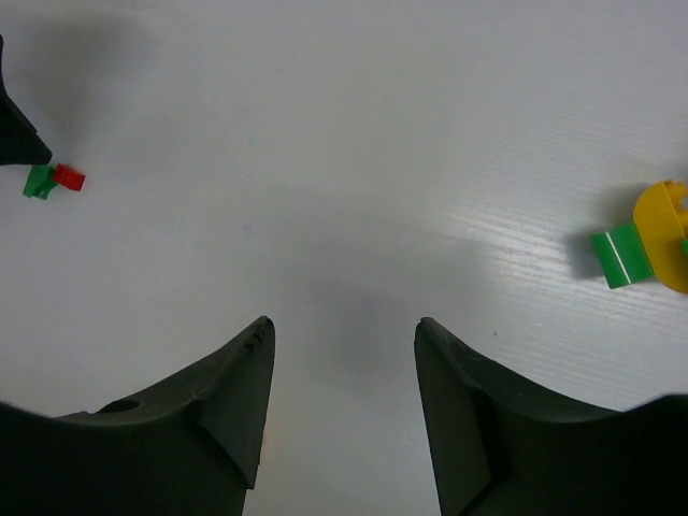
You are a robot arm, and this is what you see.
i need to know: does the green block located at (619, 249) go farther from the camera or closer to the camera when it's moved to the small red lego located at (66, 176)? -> Farther
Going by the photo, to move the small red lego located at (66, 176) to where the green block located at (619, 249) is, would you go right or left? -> Right
